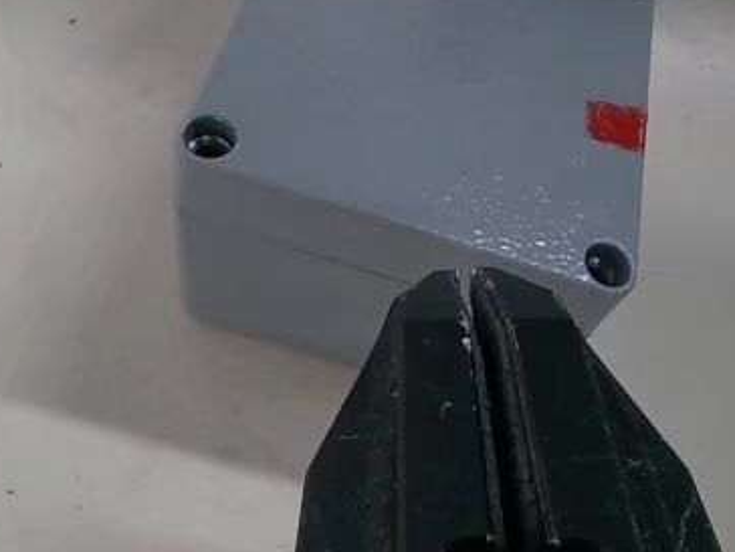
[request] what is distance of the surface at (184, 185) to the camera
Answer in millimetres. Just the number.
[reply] 118
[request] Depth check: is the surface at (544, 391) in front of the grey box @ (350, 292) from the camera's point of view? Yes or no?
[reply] yes
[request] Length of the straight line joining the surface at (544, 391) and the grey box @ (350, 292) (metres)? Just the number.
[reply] 0.07
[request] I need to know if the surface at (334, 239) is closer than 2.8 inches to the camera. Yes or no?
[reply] no
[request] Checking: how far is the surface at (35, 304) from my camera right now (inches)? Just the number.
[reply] 6
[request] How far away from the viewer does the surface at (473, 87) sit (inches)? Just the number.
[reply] 5
